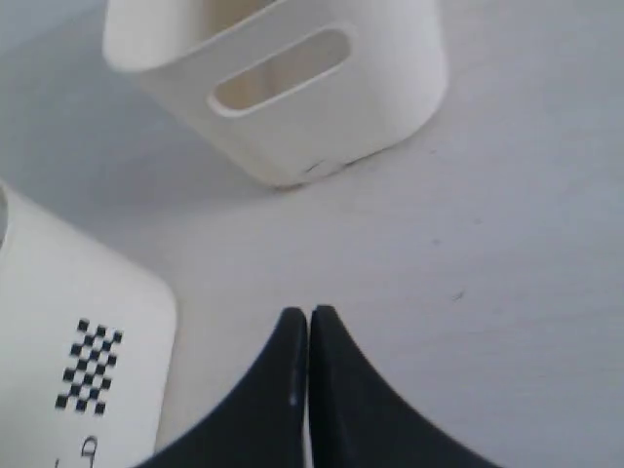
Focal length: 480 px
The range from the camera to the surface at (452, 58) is 0.33 metres.
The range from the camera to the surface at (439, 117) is 0.32 metres.
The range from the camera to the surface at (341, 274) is 0.30 metres.
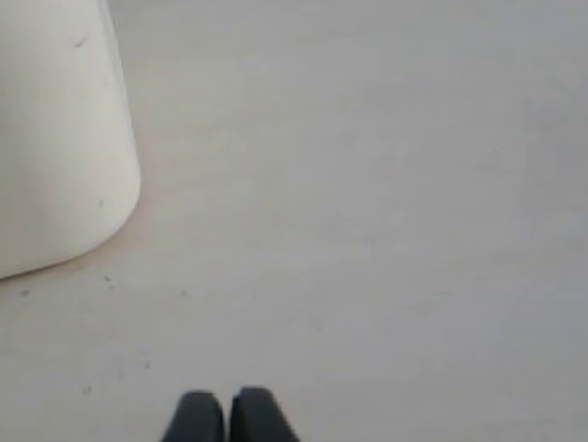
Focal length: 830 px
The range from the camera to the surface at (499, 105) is 0.42 metres.
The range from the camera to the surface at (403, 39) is 0.49 metres.
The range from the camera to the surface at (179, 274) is 0.36 metres.
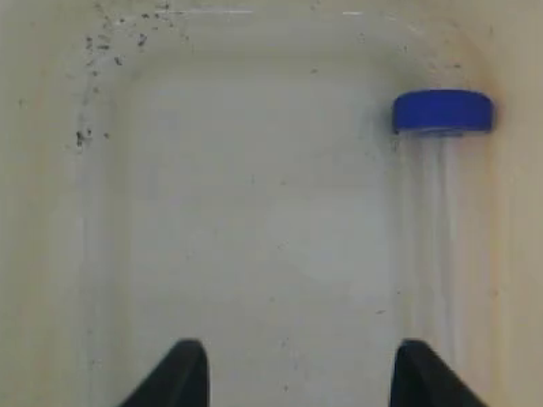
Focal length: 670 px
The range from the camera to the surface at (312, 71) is 0.24 metres.
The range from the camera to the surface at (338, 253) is 0.24 metres.
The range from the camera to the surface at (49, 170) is 0.24 metres.
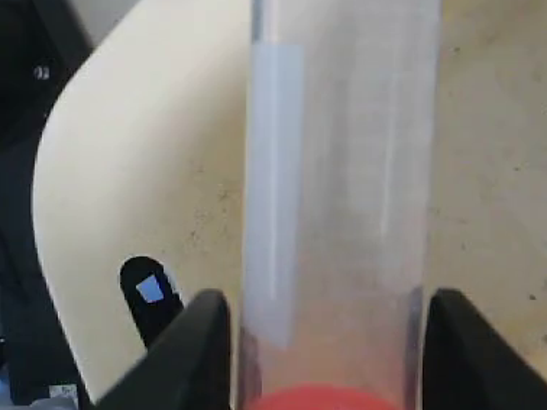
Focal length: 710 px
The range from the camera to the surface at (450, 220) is 0.31 metres.
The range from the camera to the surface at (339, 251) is 0.12 metres.
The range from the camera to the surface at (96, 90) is 0.25 metres.
